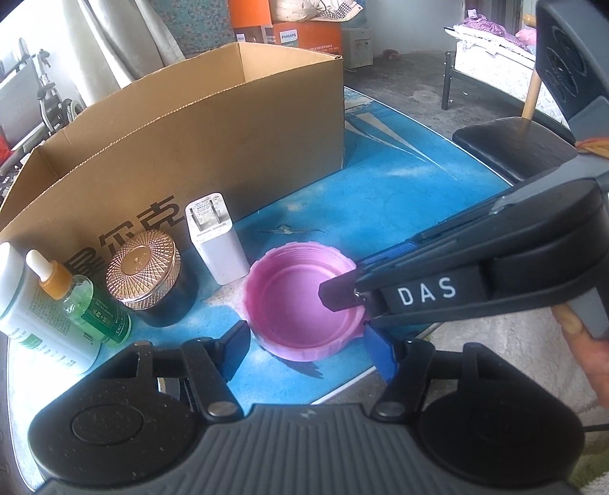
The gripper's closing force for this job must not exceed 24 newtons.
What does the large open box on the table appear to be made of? The large open box appears to be made of corrugated cardboard.
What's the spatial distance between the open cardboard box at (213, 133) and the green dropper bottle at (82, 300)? About 139 millimeters
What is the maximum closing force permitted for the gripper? The maximum permitted closing force is 24 newtons.
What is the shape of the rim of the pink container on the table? Round, with a slightly wavy edge
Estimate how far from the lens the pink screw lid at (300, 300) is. About 165 millimeters
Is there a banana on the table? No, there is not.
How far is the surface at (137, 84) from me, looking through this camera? About 256 millimeters
